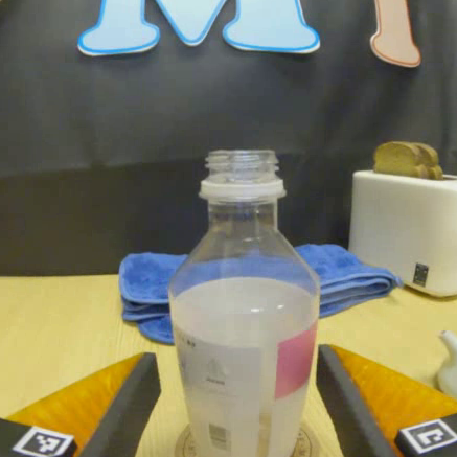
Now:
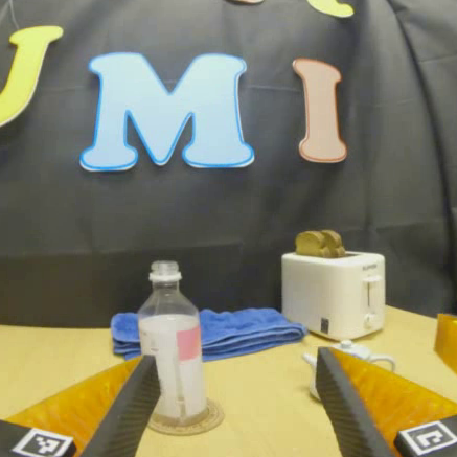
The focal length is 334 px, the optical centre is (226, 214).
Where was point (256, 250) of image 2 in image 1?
[319, 164]
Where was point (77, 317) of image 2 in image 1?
[77, 260]
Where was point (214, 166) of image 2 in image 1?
[267, 50]
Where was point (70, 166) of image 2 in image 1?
[64, 53]
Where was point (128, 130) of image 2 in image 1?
[146, 5]
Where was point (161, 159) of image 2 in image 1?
[193, 38]
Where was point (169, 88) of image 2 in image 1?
out of view
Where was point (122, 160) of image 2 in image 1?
[138, 40]
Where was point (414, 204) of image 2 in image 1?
out of view
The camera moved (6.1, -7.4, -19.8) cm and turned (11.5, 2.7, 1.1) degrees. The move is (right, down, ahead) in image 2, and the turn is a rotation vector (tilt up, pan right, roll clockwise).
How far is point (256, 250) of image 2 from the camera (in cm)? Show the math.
Same point in image 1: (319, 164)
Lens distortion: too large to triangulate
Depth by eye ~ 72.3 cm
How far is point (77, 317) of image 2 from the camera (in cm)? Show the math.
Same point in image 1: (77, 260)
Lens distortion: too large to triangulate
Depth by eye ~ 63.6 cm
